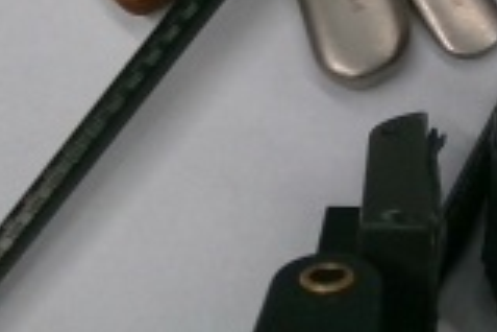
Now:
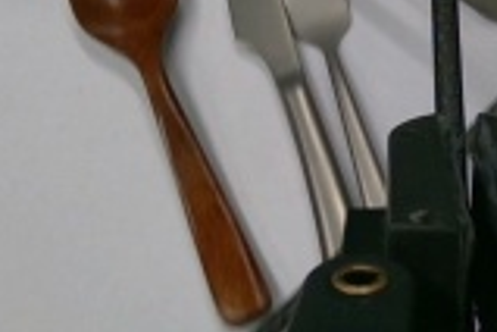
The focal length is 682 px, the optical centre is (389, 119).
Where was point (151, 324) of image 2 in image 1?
[7, 30]
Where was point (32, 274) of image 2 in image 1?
out of view
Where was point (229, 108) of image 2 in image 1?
out of view
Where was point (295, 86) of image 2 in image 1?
out of view
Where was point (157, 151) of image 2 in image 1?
out of view
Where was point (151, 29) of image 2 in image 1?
out of view
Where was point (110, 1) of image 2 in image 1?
out of view
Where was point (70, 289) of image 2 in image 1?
out of view
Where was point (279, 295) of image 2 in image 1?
out of view
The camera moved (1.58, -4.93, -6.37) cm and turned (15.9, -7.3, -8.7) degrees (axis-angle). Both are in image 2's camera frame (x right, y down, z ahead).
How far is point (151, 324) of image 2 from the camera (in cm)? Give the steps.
In image 1: (7, 30)
Lens distortion: small
With the camera's turn undone = (7, 30) rotated by (-15.9, 7.3, 8.7) degrees = (119, 173)
Disparity in y = 173 - 324 = -151 px
Pixels from centre = 173 - 119 = 54 px
Depth = (focal length * move down - pixels from centre * move ahead) / disparity = (682 * (-4.93) - 54 * (-6.37)) / (-151) = (-3362.26 - (-343.98)) / (-151) = -3018.28 / (-151) = 20.0 cm
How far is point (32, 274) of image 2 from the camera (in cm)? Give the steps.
In image 1: out of view, so can't triangulate
Depth ~ 21.2 cm
